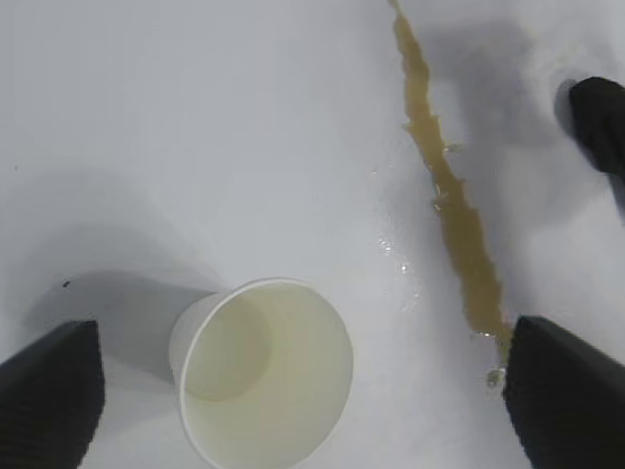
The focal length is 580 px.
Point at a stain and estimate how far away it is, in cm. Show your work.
Pixel: (480, 288)
Opposite edges: (394, 21), (503, 363)
Apparent span = sqrt((503 - 394)**2 + (363 - 21)**2) = 359 px
Physical span ~ 21.6 cm
Distance = focal length * physical span / apparent span = 580 * 21.6 / 359 = 34.9 cm
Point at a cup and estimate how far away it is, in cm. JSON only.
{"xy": [262, 355], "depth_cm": 29.5}
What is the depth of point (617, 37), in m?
0.419
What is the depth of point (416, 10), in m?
0.347
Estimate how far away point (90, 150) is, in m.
0.267
